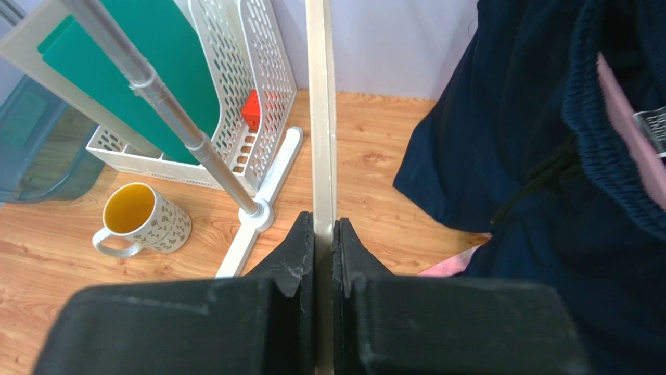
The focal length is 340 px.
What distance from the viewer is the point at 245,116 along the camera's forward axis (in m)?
0.65

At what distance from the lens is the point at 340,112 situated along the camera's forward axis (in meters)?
0.69

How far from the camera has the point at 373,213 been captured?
0.59 metres

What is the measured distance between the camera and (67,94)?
487mm

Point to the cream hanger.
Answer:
[321,117]

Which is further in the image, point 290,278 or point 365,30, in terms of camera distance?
point 365,30

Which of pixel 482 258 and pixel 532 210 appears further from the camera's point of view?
pixel 482 258

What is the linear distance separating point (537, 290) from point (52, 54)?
1.727 feet

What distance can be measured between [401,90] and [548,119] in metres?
0.42

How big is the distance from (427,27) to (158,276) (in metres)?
0.62

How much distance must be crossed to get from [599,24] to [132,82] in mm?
348

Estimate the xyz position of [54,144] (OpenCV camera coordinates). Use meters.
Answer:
(-0.619, -0.095, 0.749)

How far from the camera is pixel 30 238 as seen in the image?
0.65 meters

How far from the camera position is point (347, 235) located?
4.60 inches

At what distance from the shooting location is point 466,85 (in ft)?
1.47

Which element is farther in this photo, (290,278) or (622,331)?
(622,331)

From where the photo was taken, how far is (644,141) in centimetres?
21.3

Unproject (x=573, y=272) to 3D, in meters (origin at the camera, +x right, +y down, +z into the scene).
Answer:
(0.215, 0.076, 0.293)
